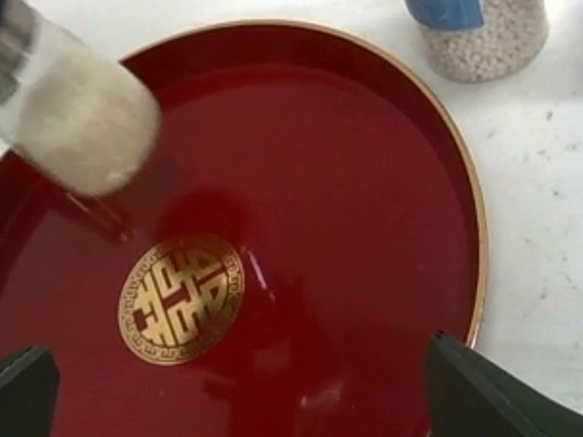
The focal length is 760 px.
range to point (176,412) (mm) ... 339
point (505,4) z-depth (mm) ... 326
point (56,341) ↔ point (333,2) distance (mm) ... 239
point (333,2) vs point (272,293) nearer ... point (272,293)
